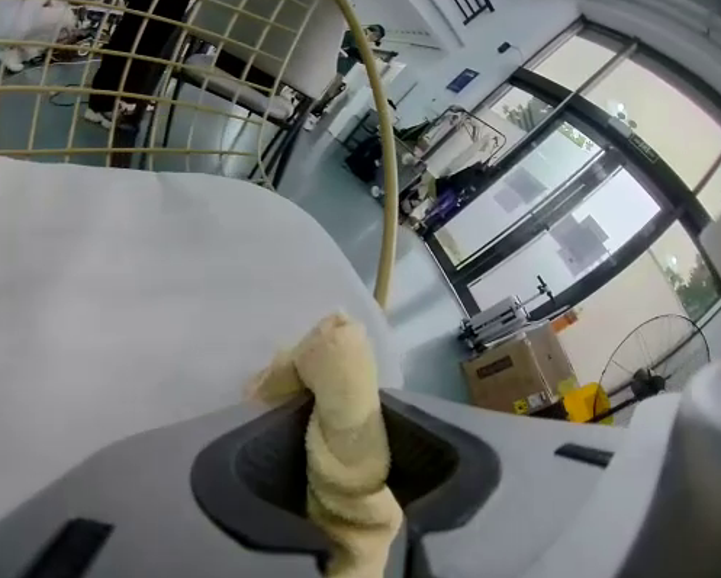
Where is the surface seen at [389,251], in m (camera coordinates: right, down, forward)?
(0.027, -0.035, 0.201)

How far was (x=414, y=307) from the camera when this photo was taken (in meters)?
1.528

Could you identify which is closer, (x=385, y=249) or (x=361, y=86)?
(x=385, y=249)

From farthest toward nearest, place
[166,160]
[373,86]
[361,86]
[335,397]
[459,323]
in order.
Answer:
1. [361,86]
2. [459,323]
3. [166,160]
4. [373,86]
5. [335,397]

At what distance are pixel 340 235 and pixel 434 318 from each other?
3.164 ft

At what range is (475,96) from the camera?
222.0cm

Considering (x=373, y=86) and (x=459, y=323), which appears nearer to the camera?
(x=373, y=86)

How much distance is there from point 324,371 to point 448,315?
202.5 centimetres

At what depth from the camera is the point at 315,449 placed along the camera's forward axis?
0.081 metres

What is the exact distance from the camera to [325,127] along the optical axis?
3.499m

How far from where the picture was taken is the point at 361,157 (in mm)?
2470

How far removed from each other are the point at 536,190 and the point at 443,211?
3.609 ft

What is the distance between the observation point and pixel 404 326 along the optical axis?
1.283m

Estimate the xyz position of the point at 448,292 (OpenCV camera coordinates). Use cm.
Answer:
(96.7, 4.2, 231.2)

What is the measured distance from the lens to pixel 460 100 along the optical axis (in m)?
2.293

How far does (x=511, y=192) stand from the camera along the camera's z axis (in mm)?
2147

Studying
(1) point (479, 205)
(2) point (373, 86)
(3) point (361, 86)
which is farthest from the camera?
(3) point (361, 86)

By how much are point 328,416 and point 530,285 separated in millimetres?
2600

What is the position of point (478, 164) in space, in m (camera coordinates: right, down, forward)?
(1.313, -1.345, 2.059)

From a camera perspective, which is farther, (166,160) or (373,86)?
(166,160)

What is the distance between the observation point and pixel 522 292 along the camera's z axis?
2020 millimetres

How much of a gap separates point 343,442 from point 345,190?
208.7 cm
